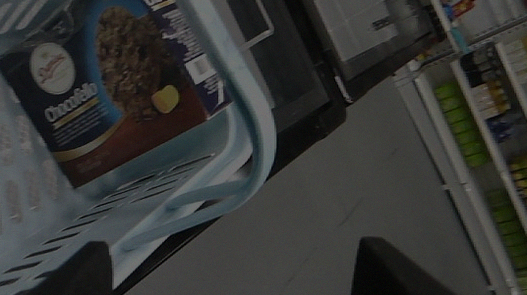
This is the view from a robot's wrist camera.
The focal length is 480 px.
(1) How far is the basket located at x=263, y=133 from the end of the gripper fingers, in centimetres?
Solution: ~8.4 centimeters
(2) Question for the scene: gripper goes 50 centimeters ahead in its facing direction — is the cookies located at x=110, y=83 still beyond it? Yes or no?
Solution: No
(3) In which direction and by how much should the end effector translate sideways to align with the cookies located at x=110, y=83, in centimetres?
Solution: 8.5 centimeters left
